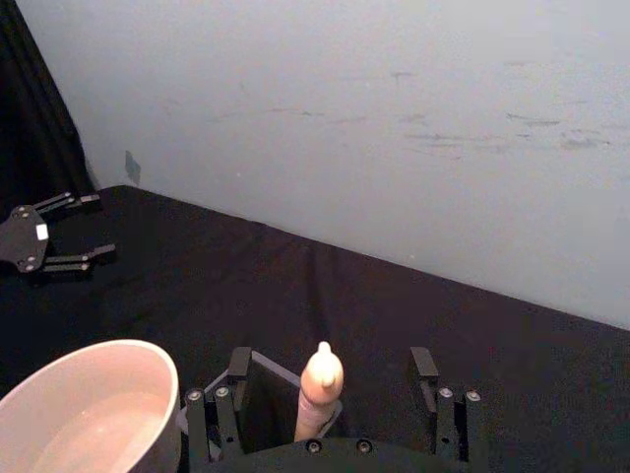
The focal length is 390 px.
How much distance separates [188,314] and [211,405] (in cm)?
32.4

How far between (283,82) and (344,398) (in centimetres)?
35.9

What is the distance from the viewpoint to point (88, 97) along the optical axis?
0.788 m

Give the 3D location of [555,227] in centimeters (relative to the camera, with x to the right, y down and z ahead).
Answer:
(22.2, -0.9, 35.1)

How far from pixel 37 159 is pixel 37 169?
2.9 cm

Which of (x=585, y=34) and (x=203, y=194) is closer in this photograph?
(x=585, y=34)

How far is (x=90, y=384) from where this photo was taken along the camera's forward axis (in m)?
0.308

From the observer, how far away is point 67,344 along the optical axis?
417 millimetres

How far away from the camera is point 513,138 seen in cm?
34.0

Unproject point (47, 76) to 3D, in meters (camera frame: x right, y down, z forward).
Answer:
(-0.574, -0.348, 0.832)

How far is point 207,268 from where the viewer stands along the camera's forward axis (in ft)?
1.699

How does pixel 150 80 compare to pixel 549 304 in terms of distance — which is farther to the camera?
pixel 150 80

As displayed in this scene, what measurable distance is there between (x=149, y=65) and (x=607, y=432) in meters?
0.710

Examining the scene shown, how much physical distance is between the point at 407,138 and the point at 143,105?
19.64 inches

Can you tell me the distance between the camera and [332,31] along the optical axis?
0.397 m

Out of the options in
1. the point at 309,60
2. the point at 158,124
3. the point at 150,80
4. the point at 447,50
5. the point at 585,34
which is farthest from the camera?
the point at 158,124

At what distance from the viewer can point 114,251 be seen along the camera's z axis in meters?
0.364

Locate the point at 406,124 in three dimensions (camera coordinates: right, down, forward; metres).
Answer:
(0.096, -0.115, 0.396)

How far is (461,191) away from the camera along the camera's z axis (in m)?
0.393

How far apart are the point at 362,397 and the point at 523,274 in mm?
210

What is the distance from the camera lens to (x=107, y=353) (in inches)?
12.10

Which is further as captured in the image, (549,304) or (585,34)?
(549,304)

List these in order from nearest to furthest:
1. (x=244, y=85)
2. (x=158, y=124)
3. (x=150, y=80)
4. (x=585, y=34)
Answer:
(x=585, y=34), (x=244, y=85), (x=150, y=80), (x=158, y=124)
